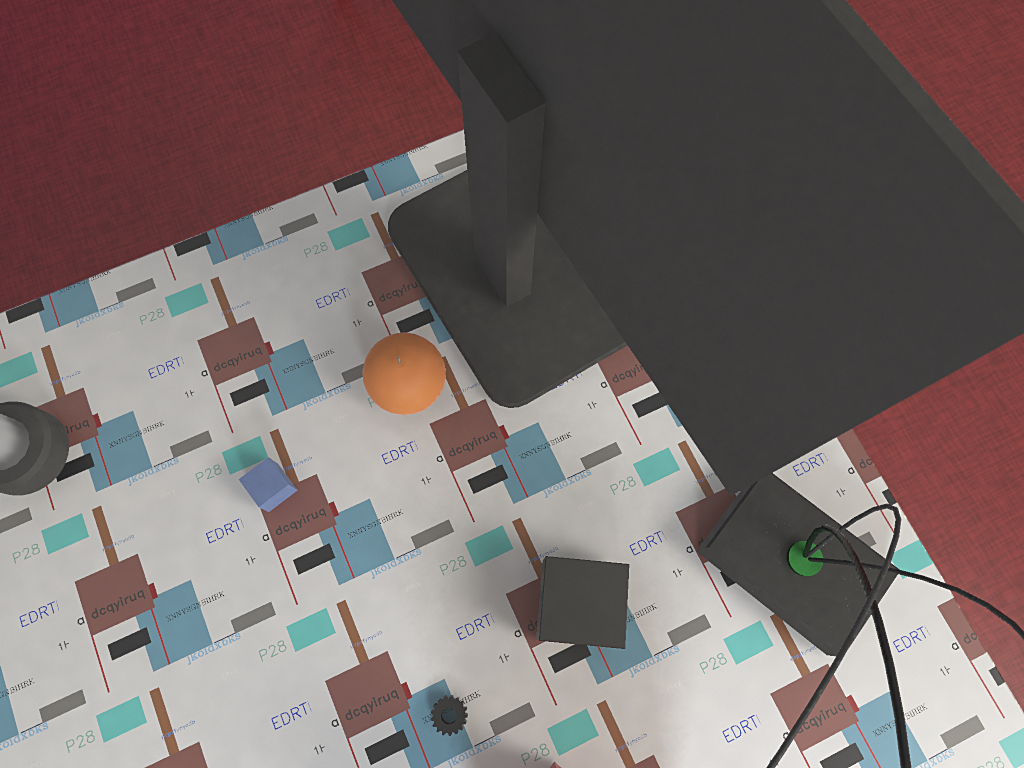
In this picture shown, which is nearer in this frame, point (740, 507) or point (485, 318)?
point (740, 507)

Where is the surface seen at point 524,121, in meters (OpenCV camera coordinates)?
(0.007, -0.148, 0.448)

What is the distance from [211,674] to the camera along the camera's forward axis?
2.031ft

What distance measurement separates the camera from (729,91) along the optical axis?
0.286 m

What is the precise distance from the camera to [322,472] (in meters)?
0.665

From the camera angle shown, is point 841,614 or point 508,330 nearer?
point 841,614

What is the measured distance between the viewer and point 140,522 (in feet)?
2.140

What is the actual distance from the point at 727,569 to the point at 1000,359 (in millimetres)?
1100

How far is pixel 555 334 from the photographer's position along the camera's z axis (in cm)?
69.1

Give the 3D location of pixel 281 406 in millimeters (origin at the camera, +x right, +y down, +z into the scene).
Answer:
(-198, 19, 681)

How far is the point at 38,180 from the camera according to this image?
152.8cm

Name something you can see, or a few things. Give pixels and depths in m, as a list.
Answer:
- monitor [709,215]: 0.346 m
- box [583,602]: 0.584 m

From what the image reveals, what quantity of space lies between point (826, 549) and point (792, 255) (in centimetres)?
38.3

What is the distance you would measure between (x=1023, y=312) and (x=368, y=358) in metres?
0.494

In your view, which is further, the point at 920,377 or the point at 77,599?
the point at 77,599

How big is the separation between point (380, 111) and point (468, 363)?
1058mm

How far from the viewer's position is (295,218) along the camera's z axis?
0.732m

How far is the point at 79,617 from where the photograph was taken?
630 millimetres
